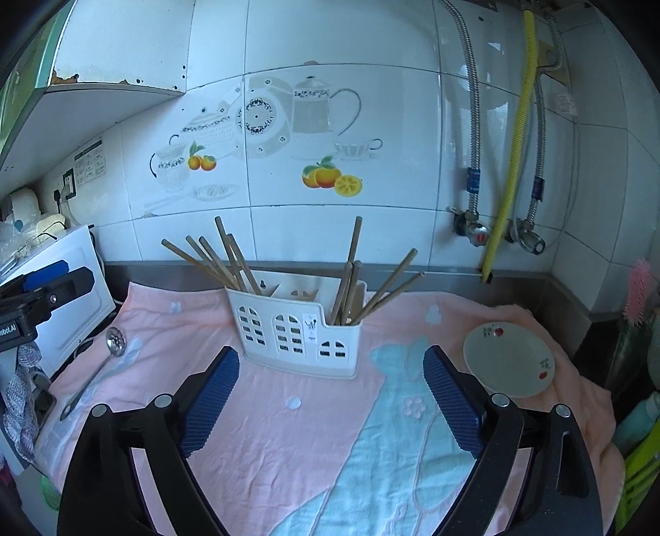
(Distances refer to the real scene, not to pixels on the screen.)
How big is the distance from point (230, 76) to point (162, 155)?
0.207 m

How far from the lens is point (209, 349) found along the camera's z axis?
420mm

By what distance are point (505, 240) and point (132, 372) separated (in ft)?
2.490

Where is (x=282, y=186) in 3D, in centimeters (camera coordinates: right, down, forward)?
(-8.1, -16.2, 41.1)

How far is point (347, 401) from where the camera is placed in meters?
0.336

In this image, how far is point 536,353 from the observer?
1.108 feet

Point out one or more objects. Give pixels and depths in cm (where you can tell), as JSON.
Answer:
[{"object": "small flowered plate", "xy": [510, 359], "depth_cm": 35.8}, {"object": "metal slotted spoon", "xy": [116, 342], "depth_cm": 37.5}, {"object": "pink towel", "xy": [281, 437], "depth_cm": 28.2}, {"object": "white plastic utensil holder", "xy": [297, 330], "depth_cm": 33.9}, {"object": "white appliance", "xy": [80, 317]}]

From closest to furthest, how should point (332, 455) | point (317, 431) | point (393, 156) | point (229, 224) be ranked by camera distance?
point (332, 455) → point (317, 431) → point (393, 156) → point (229, 224)

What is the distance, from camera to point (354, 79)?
30.9cm

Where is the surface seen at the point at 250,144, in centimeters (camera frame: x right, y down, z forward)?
(-13.6, -23.3, 37.6)

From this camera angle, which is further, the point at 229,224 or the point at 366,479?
the point at 229,224

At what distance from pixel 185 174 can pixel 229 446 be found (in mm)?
473

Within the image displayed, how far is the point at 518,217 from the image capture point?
0.368 m

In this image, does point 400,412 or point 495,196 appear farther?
point 495,196

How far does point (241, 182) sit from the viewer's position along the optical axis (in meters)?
0.410

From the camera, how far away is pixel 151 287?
0.506 m

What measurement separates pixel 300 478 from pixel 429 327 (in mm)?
356

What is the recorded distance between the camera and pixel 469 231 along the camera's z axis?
1.168 feet
